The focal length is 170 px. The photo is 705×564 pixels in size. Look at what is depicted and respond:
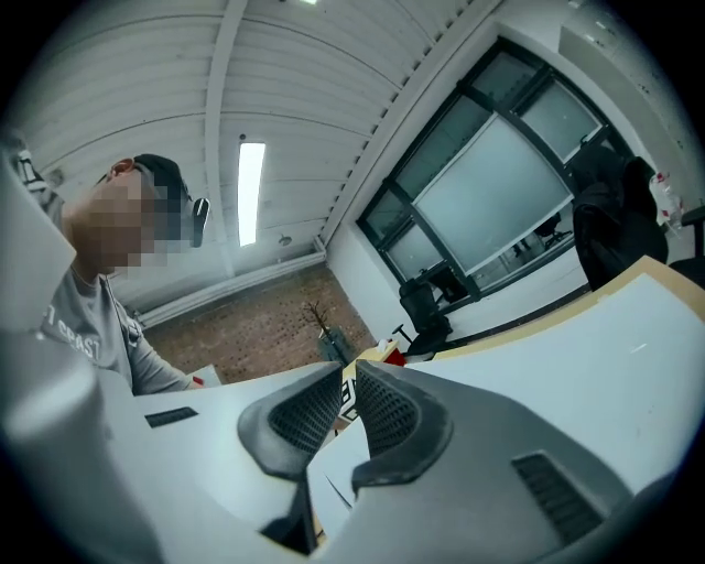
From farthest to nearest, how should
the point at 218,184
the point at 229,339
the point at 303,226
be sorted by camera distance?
1. the point at 303,226
2. the point at 229,339
3. the point at 218,184

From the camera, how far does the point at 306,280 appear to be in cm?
335.0

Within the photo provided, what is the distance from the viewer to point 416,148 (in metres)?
1.897

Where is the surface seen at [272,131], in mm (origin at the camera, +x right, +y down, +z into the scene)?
(-718, -1400, 1177)

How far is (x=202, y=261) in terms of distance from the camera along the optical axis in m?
1.973

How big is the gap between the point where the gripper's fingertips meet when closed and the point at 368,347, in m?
3.387

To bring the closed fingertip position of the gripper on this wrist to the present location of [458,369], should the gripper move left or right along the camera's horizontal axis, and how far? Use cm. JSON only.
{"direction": "right", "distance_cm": 18.8}

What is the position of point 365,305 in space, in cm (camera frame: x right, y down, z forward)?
(31.3, 49.4, 323.4)

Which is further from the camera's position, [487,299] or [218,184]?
[487,299]

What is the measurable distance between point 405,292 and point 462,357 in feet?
6.822

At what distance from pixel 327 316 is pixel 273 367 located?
1.321 metres

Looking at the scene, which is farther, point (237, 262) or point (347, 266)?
point (347, 266)

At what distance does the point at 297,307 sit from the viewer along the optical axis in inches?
117.98

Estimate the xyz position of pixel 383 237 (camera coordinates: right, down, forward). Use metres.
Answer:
(0.595, -0.739, 2.777)

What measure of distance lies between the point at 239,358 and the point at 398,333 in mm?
2644

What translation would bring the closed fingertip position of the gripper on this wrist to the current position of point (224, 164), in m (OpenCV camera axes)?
(-1.175, -1.150, 1.064)

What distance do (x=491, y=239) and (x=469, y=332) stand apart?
1230 mm

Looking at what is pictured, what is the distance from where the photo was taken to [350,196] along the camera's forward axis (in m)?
2.514

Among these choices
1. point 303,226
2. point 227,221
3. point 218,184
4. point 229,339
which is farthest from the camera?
point 303,226

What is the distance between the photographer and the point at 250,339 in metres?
2.378

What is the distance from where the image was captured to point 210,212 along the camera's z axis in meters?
1.486

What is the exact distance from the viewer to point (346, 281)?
3.418 metres

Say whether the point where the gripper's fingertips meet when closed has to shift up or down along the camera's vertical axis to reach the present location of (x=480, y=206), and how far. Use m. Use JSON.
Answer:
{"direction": "up", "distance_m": 0.955}

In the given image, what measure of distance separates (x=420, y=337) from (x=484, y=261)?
1302 millimetres

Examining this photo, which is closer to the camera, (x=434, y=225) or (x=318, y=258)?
(x=434, y=225)

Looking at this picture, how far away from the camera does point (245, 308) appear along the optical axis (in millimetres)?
2558

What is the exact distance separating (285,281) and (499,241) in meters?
3.455
